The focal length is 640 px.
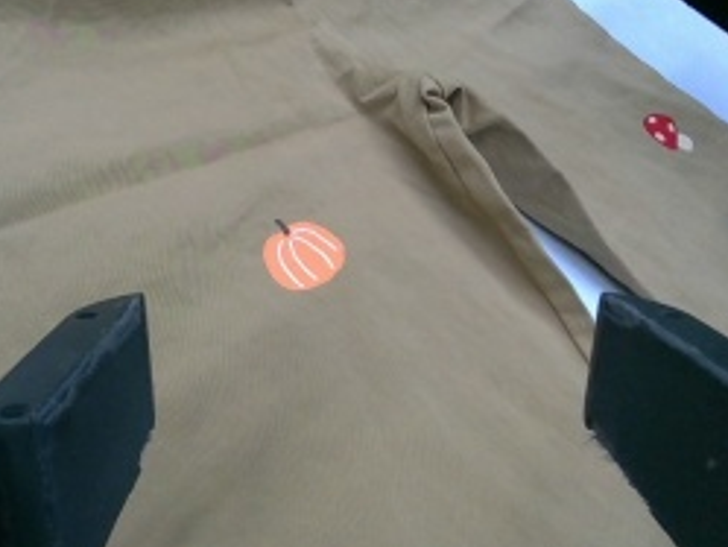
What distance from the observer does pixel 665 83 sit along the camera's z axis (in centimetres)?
35.2

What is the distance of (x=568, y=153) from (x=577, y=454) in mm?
143

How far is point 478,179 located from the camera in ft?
0.73

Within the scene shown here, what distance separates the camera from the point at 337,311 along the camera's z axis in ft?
0.63

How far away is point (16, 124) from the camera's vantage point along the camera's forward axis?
0.605 feet

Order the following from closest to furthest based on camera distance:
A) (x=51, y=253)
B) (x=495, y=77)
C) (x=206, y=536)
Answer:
(x=206, y=536), (x=51, y=253), (x=495, y=77)

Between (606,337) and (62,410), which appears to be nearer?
(62,410)

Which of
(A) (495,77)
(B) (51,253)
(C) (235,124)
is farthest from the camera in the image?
(A) (495,77)

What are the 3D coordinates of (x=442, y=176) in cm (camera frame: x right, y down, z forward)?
(2.8, -3.5, 23.1)

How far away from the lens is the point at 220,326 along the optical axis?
174 mm

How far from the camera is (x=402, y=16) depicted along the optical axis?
290 millimetres

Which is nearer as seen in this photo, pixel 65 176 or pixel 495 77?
pixel 65 176

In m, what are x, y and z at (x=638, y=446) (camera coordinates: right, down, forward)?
(0.038, 0.024, 0.090)

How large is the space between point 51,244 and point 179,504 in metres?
0.08

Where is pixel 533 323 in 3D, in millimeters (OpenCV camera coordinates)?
(57, 17, 218)

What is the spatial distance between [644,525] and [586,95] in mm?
206

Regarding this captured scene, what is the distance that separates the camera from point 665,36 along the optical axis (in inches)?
15.56

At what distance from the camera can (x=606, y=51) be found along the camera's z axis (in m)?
0.35

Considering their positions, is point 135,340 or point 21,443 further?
point 135,340

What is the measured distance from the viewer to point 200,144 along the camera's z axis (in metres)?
0.21

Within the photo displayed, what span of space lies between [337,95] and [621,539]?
18.0 centimetres

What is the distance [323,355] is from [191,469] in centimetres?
4.9

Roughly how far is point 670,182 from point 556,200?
0.09m
